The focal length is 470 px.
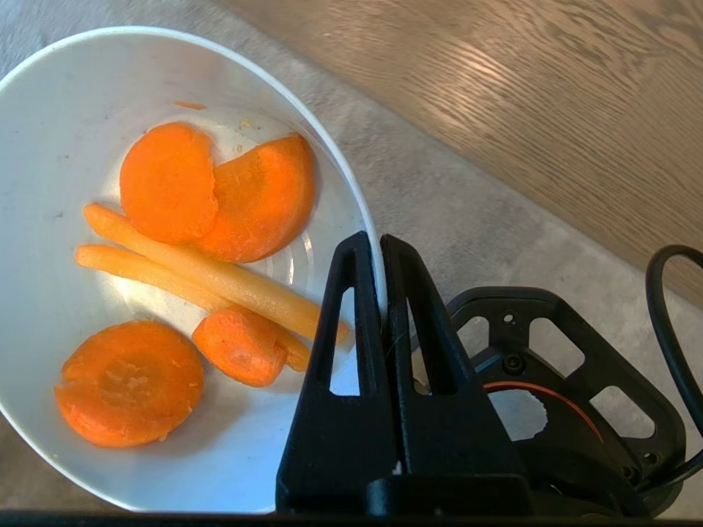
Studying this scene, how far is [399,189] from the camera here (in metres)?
0.753

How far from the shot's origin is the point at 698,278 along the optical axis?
2.474 feet

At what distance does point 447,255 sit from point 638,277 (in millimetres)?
304

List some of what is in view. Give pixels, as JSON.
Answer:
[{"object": "white bowl", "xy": [36, 241]}, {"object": "scraps", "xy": [197, 271]}]

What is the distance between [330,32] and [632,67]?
1.480ft

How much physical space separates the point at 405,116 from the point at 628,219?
1.266 feet

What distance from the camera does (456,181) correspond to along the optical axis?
747 mm

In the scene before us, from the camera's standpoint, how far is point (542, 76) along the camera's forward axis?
28.01 inches

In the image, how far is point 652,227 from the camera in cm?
74.6

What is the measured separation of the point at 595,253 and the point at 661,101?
0.796 feet

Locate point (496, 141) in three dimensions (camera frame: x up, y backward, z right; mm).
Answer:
(189, -735, 223)

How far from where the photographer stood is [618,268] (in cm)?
76.2

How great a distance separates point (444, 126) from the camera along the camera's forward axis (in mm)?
733

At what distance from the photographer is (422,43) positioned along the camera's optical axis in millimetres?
711

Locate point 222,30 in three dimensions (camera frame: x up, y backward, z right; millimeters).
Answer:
(362, -722, -200)
